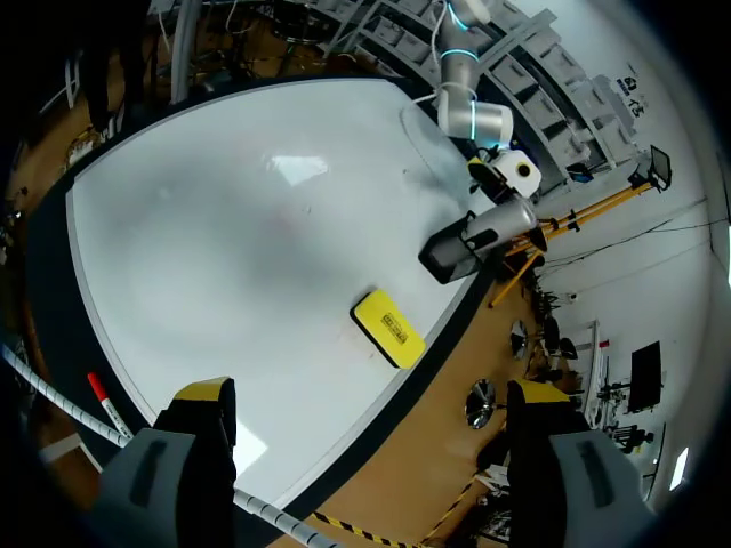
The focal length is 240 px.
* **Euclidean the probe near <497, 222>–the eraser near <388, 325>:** 8.1 in
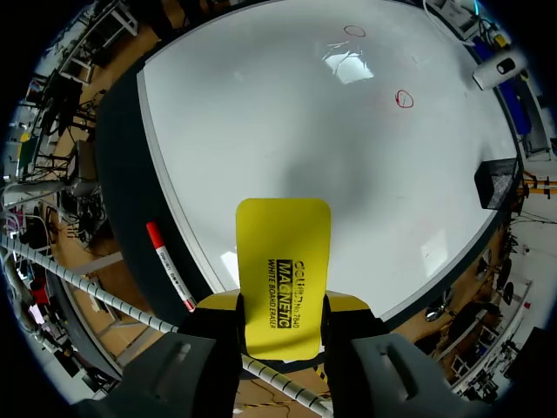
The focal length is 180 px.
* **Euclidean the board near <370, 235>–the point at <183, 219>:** 8.9 in
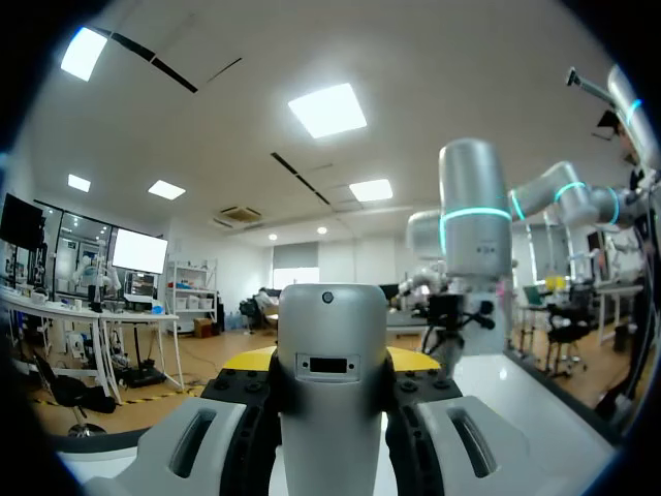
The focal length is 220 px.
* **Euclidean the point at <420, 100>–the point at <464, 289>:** 84.6 in
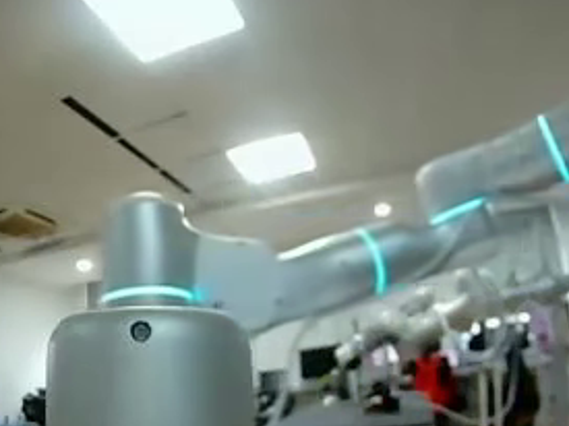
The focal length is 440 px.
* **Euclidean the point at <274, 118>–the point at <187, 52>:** 36.8 in
